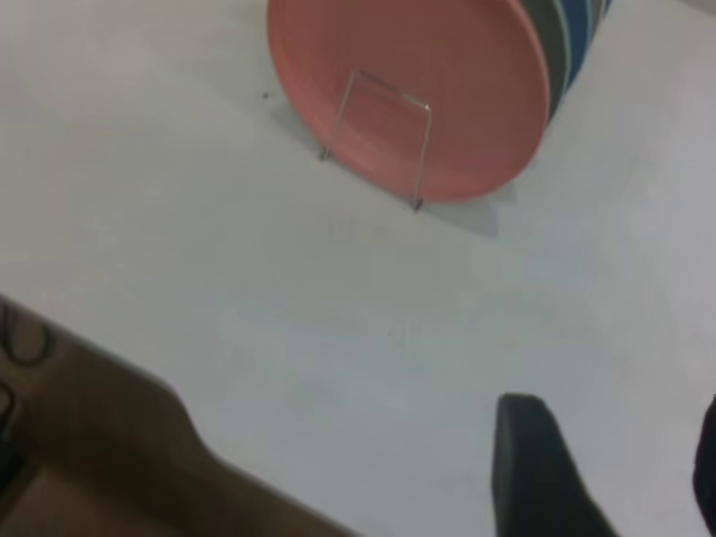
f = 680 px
Answer this for the image: the spot at pixel (82, 311) closer to the camera than the spot at pixel (690, 71)?
Answer: Yes.
Depth estimate for the spot at pixel (574, 91), please.
Answer: Looking through the camera, the spot at pixel (574, 91) is about 23.3 inches away.
I wonder if the spot at pixel (347, 427) is further away from the camera than the spot at pixel (710, 330).
Answer: No.
What is the distance between the camera and the spot at pixel (214, 224)?
Answer: Along the camera's viewing axis, the spot at pixel (214, 224) is 19.2 inches out.
From the camera, how far is the spot at pixel (406, 356)?
Answer: Measured from the camera, the spot at pixel (406, 356) is 18.1 inches away.
